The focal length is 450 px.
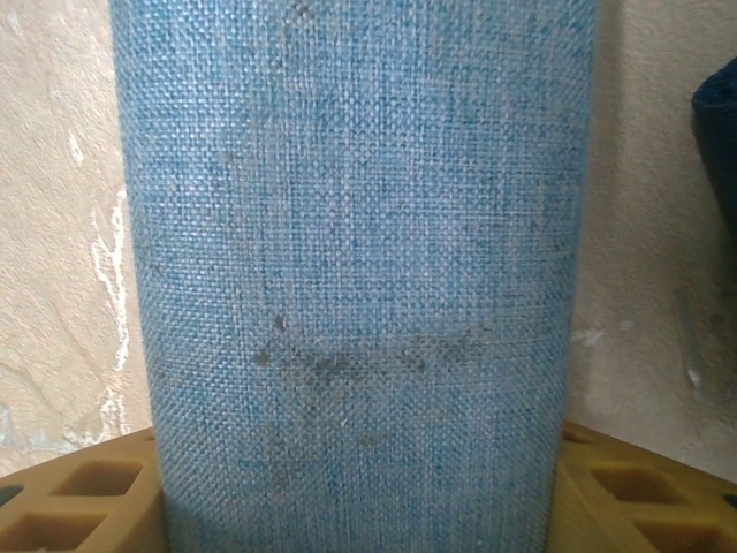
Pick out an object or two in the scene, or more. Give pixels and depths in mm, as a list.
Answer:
- blue-grey case (358,254): 54 mm

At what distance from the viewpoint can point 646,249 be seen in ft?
0.280

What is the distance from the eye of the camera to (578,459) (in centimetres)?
7.2

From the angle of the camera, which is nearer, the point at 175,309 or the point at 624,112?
the point at 175,309

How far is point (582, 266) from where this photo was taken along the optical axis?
8.7 centimetres

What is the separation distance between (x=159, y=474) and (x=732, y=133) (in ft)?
0.333

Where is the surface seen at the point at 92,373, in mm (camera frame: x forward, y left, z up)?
(97, 59, -22)

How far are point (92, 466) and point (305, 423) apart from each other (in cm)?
4.1

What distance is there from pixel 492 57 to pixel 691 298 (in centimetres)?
6.6

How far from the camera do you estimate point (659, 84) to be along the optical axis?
79 millimetres

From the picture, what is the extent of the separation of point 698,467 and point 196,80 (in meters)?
0.116

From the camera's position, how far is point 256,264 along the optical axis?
0.053 m

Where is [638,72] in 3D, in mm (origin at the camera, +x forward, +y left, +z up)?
(79, -48, 36)

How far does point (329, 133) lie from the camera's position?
0.052m

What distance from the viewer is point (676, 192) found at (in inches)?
3.26

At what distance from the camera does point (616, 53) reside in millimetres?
79

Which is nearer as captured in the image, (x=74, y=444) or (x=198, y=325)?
(x=198, y=325)

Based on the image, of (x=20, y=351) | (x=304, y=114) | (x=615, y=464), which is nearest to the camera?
(x=304, y=114)
